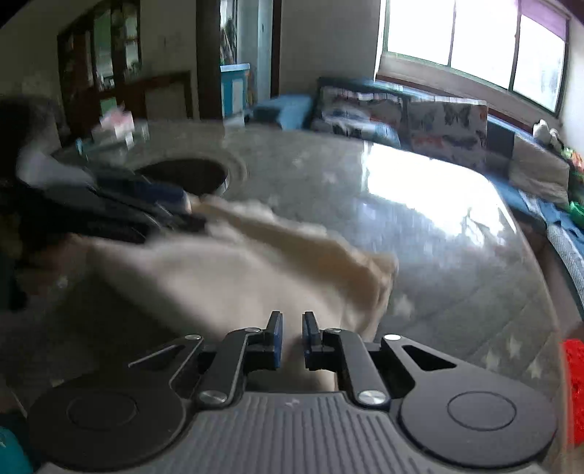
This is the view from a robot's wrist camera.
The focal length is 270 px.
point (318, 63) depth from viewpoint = 172 cm
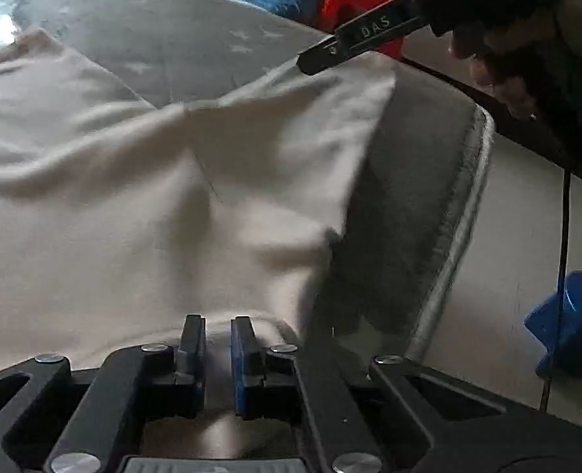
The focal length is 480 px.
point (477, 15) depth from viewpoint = 23 cm
